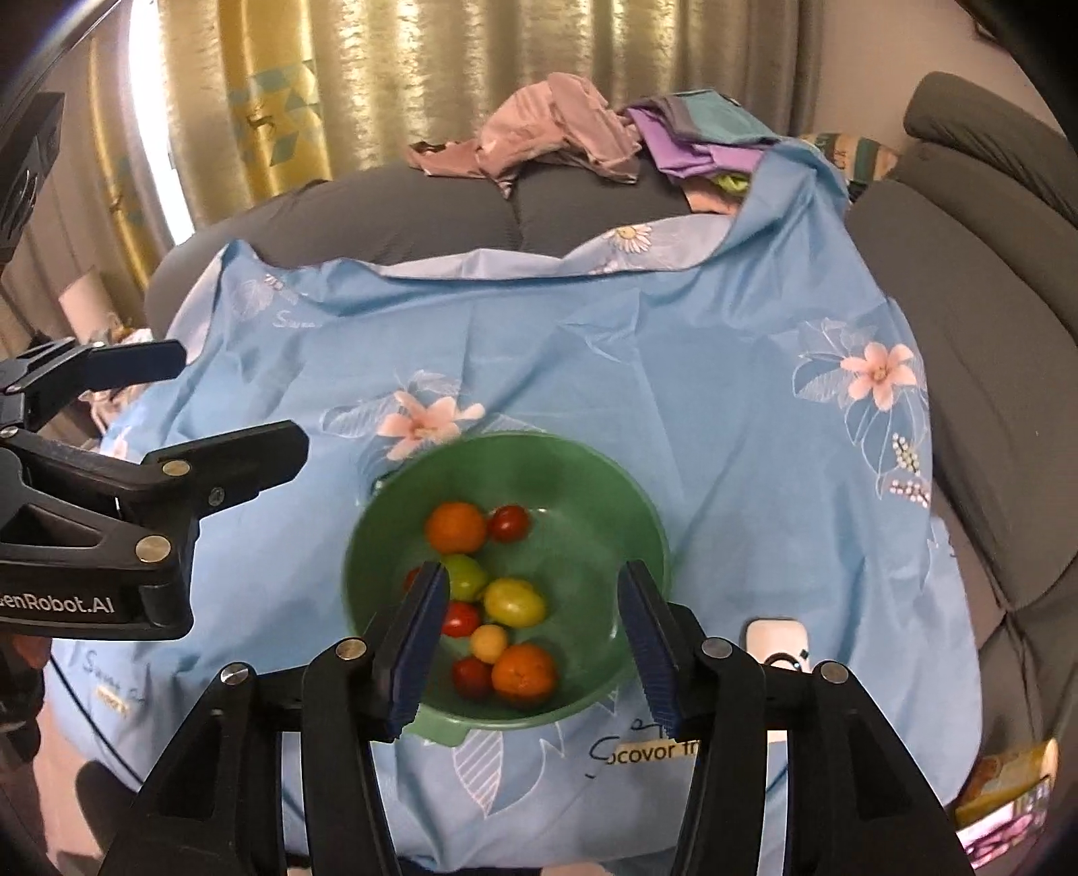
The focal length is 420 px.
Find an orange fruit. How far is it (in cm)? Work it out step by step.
Position in the image: (455, 527)
Edges: (424, 528), (486, 528)
Size in the image = 486 - 424 = 62 px
True size ~ 4.7 cm
Depth = focal length * true size / size in the image = 420 * 4.7 / 62 = 31.8 cm
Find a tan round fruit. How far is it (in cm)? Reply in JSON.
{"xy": [488, 643], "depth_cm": 25.9}
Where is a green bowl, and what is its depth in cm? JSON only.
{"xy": [593, 521], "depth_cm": 31.1}
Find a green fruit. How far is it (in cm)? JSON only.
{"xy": [469, 579], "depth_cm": 28.3}
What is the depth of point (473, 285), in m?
0.584
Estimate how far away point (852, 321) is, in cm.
43.8
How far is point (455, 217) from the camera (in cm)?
54.7
